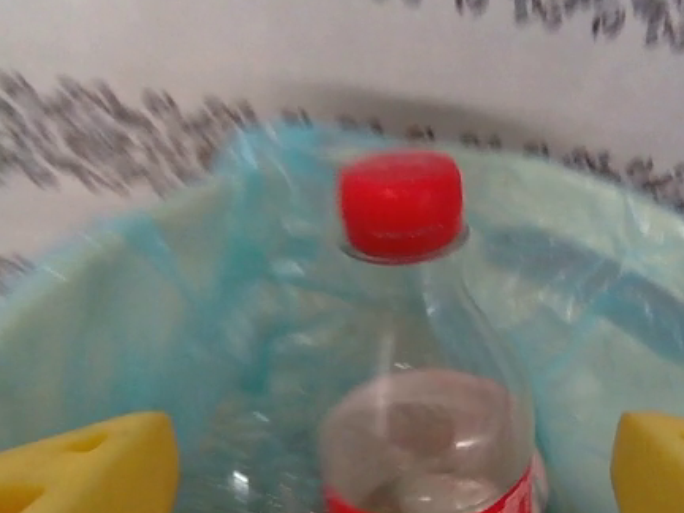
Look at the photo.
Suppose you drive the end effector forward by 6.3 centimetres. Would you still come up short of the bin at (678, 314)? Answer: Yes
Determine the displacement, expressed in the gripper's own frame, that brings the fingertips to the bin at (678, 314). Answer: The gripper should go 3.9 inches to the right, 2.1 inches down and 4.3 inches forward.
